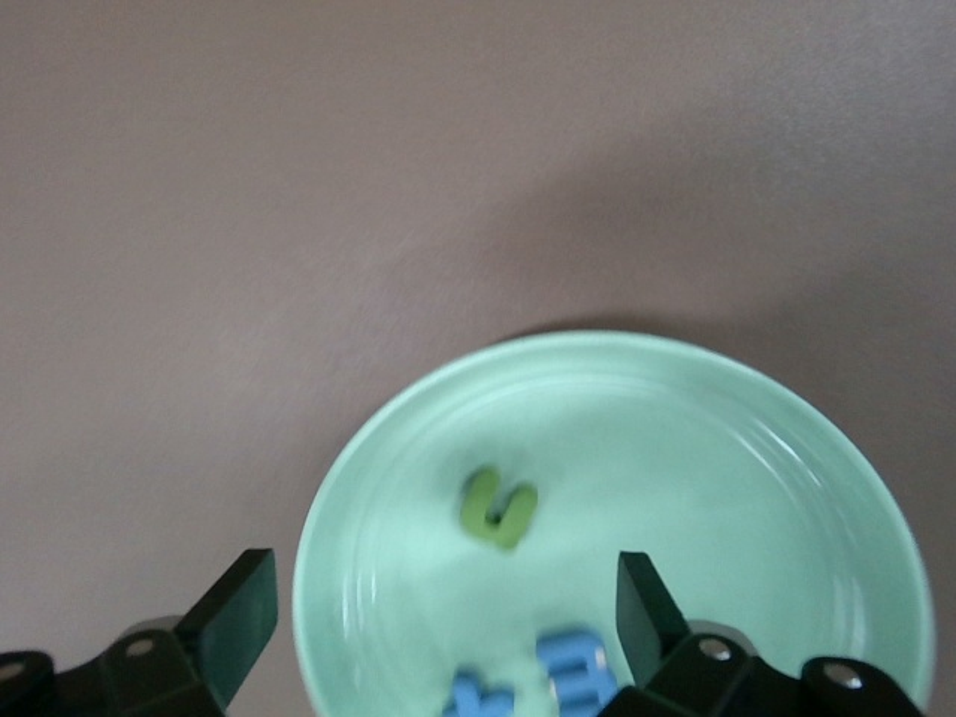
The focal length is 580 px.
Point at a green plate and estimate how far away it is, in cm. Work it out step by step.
Location: (717, 433)
Endpoints: (305, 524), (905, 524)
Size in the image = 905 − 305 = 600 px
Real size ≈ 18.2 cm
Distance from the camera = focal length × real size ÷ size in the image = 580 × 18.2 ÷ 600 = 17.6 cm
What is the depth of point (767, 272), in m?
0.186
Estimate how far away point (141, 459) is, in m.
0.227
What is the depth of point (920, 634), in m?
0.169
